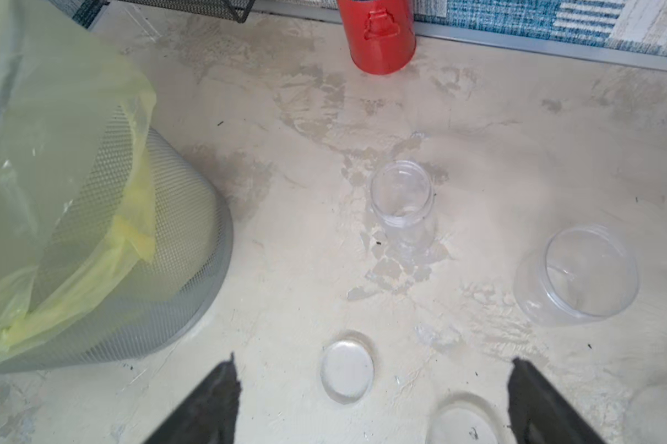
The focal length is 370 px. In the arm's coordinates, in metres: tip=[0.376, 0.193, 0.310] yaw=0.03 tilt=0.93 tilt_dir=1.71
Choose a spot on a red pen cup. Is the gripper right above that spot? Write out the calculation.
Red pen cup: pixel (377, 22)
Where the gripper would land: (420, 380)
Error right in the image ≈ -0.029 m
Error up in the image ≈ 0.342 m
Image right, in the arm's axes = (cos(yaw), sin(yaw)) = (cos(0.03), sin(0.03)) = (1.000, 0.030)
Image up, in the arm's axes = (-sin(yaw), cos(yaw)) = (-0.030, 1.000)
Move = error right × image right + error up × image up = -0.029 × (1.000, 0.030) + 0.342 × (-0.030, 1.000) = (-0.039, 0.341) m
Target = tip + move = (0.376, 0.193) + (-0.039, 0.341) = (0.337, 0.534) m
Length of the move = √((-0.039)² + 0.341²) = 0.343 m
Lined up (within 0.02 m)? 0.343 ≥ 0.02, so no
